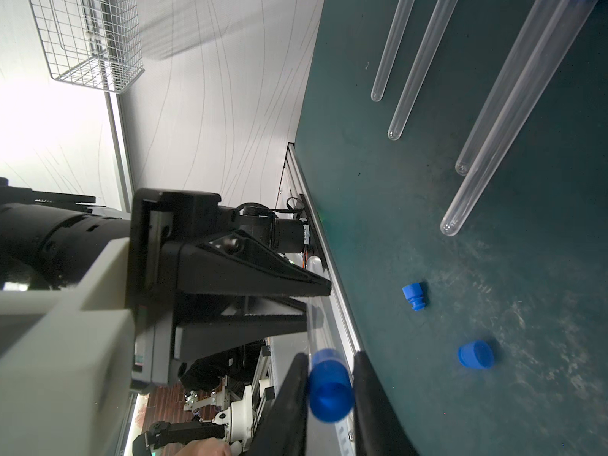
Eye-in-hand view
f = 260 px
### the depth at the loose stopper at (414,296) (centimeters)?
Around 21.3 cm.

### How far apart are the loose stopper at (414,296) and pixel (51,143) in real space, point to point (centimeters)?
Straight line: 78.9 cm.

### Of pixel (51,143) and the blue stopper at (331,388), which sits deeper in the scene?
My answer is pixel (51,143).

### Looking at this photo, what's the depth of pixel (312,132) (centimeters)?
Roughly 52.8 cm.

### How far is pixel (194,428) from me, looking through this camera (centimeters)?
Estimated at 84.4 cm.

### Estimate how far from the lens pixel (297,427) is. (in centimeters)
7.0 cm, roughly.

